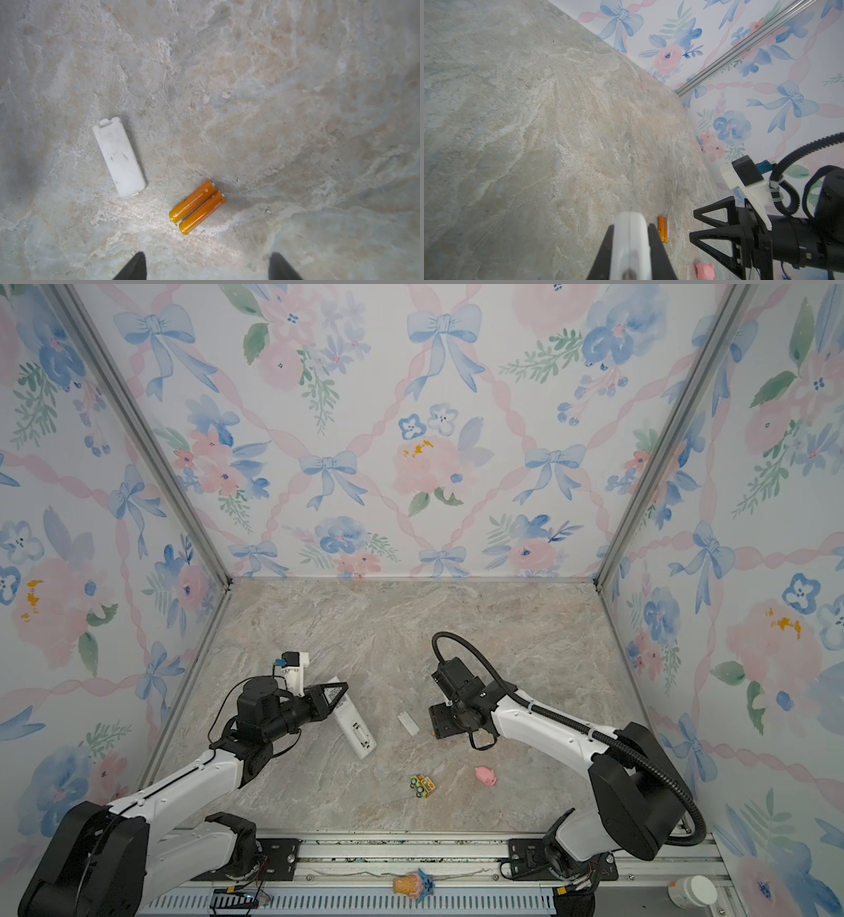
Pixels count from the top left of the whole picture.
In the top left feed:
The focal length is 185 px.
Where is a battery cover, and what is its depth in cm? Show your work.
Pixel: (119, 158)
Opposite edges: (105, 162), (133, 150)
Size in pixels = √((133 − 105)² + (162 − 150)²) = 30 px
Physical size ≈ 2.5 cm
Depth = focal length × physical size / size in pixels = 185 × 2.5 / 30 = 15.4 cm
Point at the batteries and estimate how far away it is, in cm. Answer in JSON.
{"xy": [197, 206], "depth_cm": 14.6}
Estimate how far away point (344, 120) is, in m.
0.137
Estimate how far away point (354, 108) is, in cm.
13.6
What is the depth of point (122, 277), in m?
0.076
